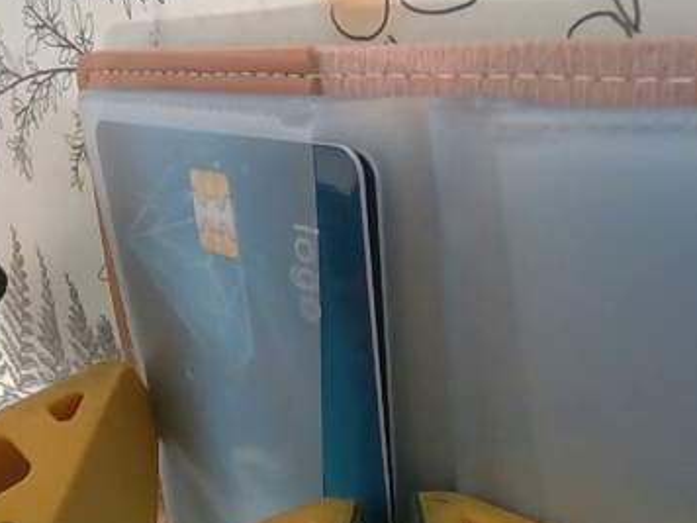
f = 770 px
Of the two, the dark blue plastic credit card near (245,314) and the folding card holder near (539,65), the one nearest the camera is the folding card holder.
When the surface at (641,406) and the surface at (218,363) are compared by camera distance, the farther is the surface at (218,363).
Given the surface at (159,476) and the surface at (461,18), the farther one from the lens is the surface at (159,476).
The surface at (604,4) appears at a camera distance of 7 cm.
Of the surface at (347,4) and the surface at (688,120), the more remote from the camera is the surface at (347,4).
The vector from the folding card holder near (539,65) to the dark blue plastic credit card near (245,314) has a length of 5 cm.
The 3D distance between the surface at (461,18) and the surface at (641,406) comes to 4 cm.
